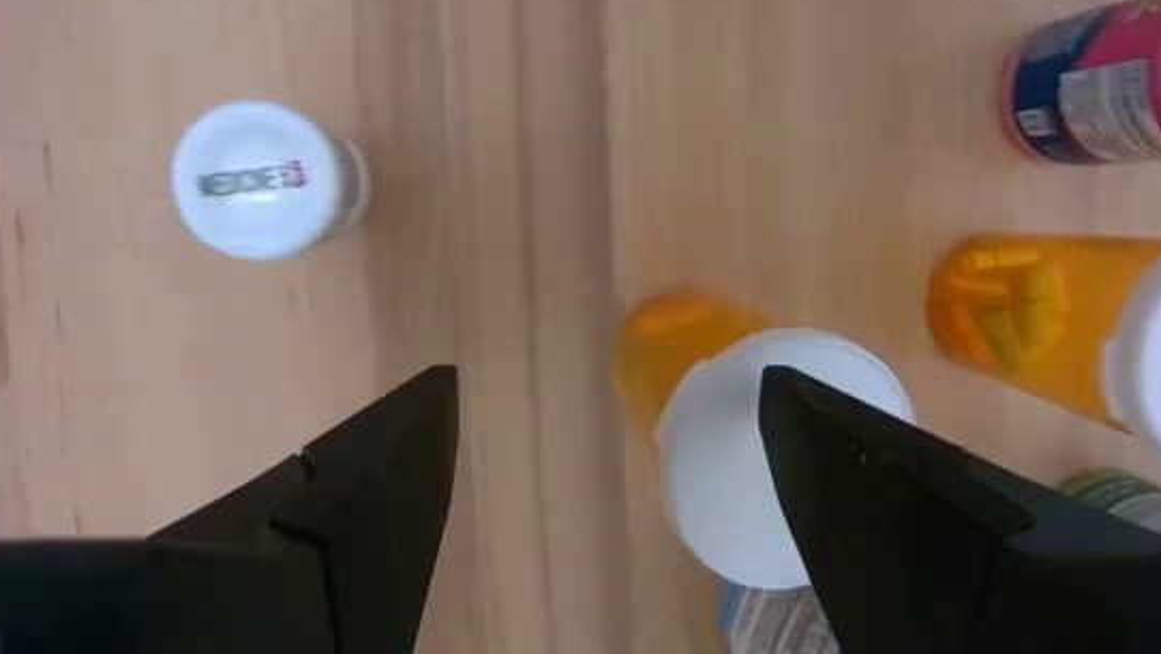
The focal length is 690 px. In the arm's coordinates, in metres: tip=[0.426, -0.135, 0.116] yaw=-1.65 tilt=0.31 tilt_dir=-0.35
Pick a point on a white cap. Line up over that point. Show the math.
White cap: pixel (268, 179)
Where the gripper would land: (555, 307)
Error right in the image ~ -0.068 m
Error up in the image ~ 0.036 m
Image right, in the arm's axes = (cos(yaw), sin(yaw)) = (cos(-1.65), sin(-1.65)) = (-0.079, -0.997)
Image up, in the arm's axes = (-sin(yaw), cos(yaw)) = (0.997, -0.079)
Move = error right * image right + error up * image up = -0.068 * (-0.079, -0.997) + 0.036 * (0.997, -0.079) = (0.041, 0.065) m
Goal = tip + move = (0.426, -0.135) + (0.041, 0.065) = (0.467, -0.070) m
Length of the move = sqrt(0.041**2 + 0.065**2) = 0.077 m
Lined up already (within 0.02 m)? 0.077 >= 0.02, so no
